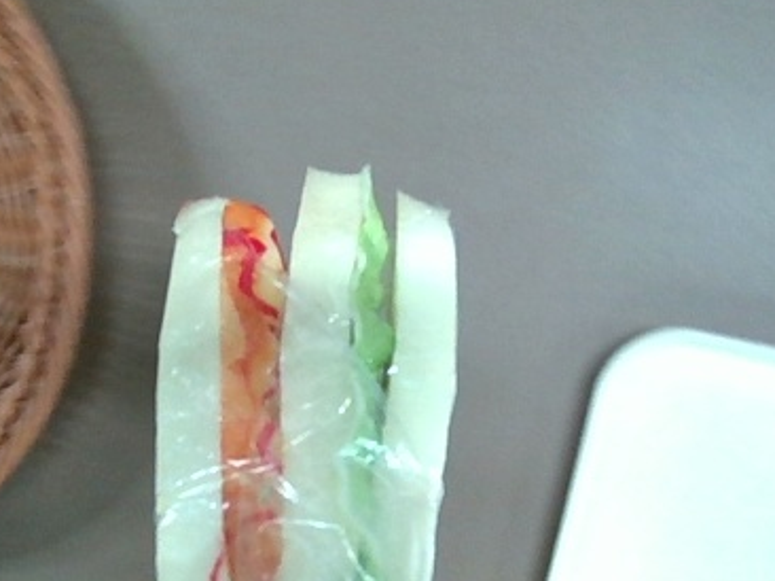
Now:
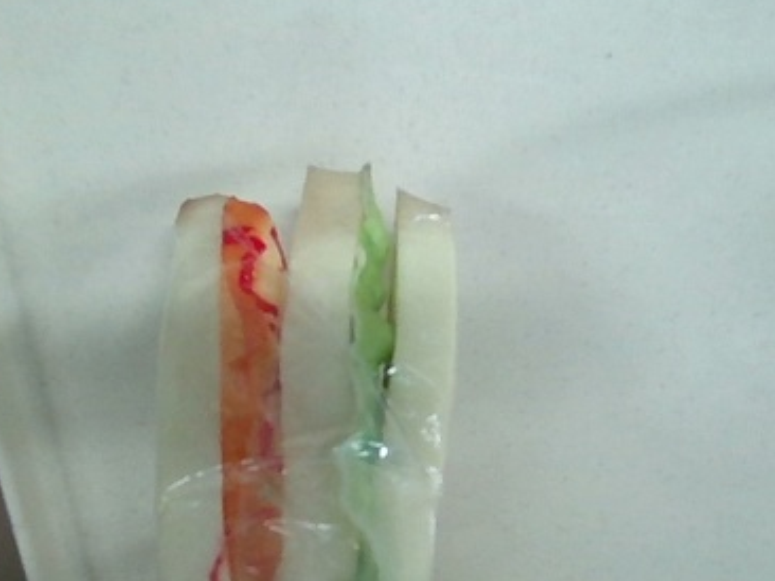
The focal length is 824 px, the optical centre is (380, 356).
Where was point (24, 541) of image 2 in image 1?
out of view
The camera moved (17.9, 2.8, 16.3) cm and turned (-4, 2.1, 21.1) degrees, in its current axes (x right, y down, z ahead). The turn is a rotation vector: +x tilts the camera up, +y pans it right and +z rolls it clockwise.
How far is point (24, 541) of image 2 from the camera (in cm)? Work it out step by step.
Match in image 1: out of view, so can't triangulate
Depth: about 20.8 cm
